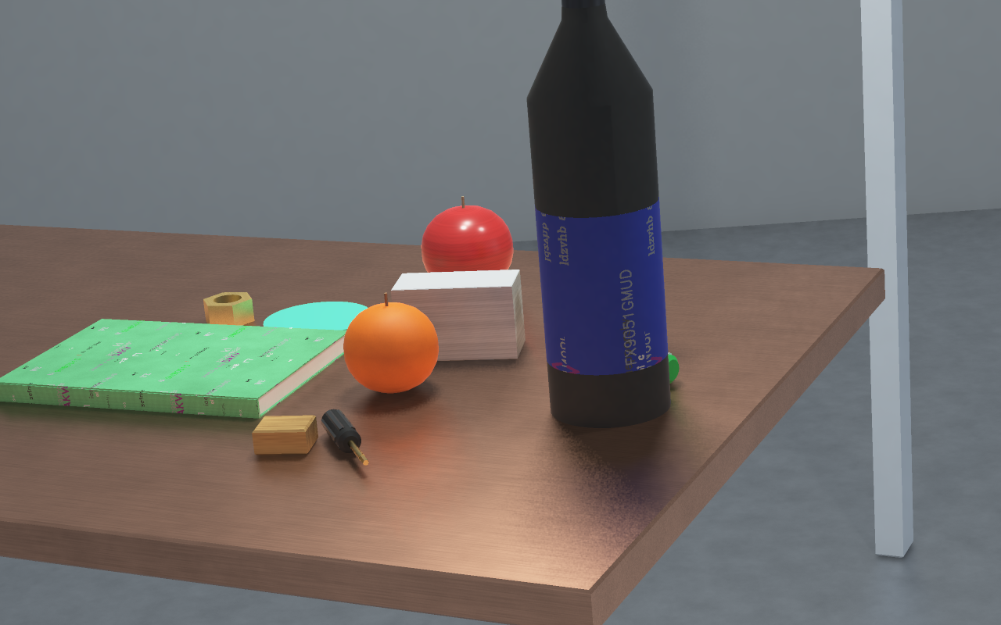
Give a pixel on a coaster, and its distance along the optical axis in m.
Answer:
[316,316], 1.765 m

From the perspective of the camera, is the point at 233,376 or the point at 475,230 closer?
the point at 233,376

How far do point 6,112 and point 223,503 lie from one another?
3.415 metres

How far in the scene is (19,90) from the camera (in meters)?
4.609

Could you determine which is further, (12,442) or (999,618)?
(999,618)

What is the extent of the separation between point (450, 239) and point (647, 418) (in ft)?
1.181

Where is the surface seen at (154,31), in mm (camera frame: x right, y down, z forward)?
(-764, -621, 4560)

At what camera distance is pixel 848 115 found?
14.999 ft

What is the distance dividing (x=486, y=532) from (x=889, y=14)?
5.145 ft

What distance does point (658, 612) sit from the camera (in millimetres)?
2823

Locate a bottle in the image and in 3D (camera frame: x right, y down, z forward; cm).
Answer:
(598, 226), at (6.8, -5.9, 142.1)

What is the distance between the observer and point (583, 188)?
4.639ft

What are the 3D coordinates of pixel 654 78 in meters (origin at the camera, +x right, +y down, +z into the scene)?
(0.341, -0.517, 4.559)

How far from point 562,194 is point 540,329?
0.947ft

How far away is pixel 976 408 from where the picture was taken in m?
3.459

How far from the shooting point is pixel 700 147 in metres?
4.603

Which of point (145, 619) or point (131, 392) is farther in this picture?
point (145, 619)

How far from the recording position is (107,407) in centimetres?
159.1

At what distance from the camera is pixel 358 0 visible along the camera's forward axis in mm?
4526
